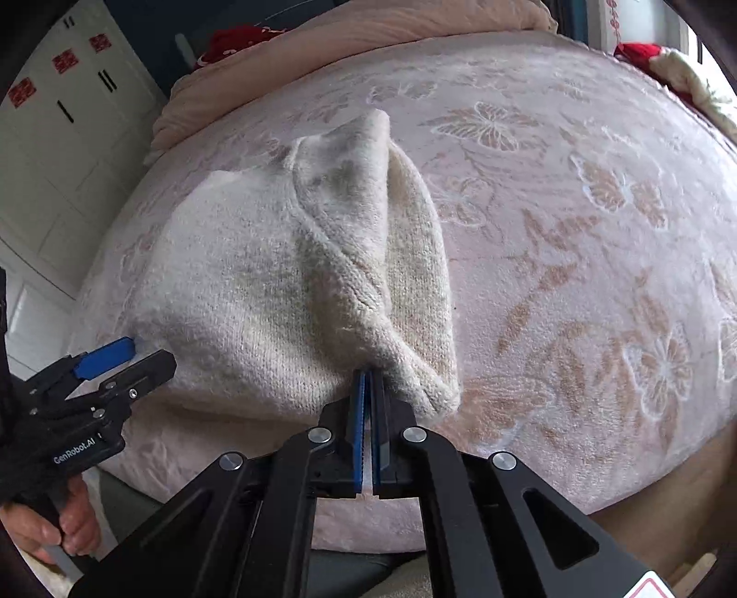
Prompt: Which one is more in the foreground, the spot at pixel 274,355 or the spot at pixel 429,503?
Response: the spot at pixel 429,503

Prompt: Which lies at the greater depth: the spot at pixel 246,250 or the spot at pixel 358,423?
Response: the spot at pixel 246,250

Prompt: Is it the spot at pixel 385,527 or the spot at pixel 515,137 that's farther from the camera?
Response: the spot at pixel 515,137

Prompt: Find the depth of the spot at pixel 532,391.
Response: 13.3 cm

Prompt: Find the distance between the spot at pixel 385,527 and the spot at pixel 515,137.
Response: 34.9 cm

